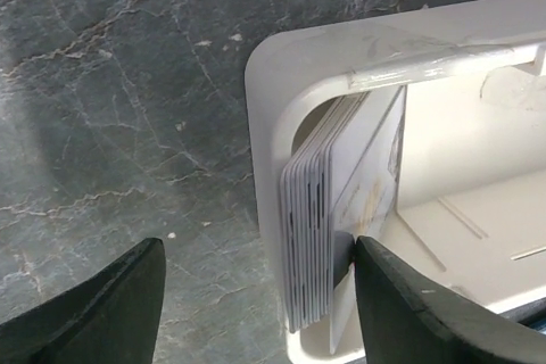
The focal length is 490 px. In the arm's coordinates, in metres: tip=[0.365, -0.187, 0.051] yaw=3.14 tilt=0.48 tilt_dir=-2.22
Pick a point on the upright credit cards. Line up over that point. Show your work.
Upright credit cards: at (314, 218)
Going straight down, the gripper lands at: (257, 247)
Offset right in the image ≈ 0.009 m
Offset up in the image ≈ 0.021 m
Image right, in the arm's axes = (cos(yaw), sin(yaw)) = (cos(3.14), sin(3.14)) = (-1.000, 0.002)
Image up, in the arm's axes = (-sin(yaw), cos(yaw)) = (-0.002, -1.000)
Move = offset right × image right + offset up × image up = 0.009 × (-1.000, 0.002) + 0.021 × (-0.002, -1.000) = (-0.009, -0.021) m
Goal = tip + move = (0.365, -0.187) + (-0.009, -0.021) = (0.356, -0.208) m
Length of the move = √((-0.009)² + (-0.021)²) = 0.023 m
Lined up already (within 0.02 m)? 0.023 ≥ 0.02, so no
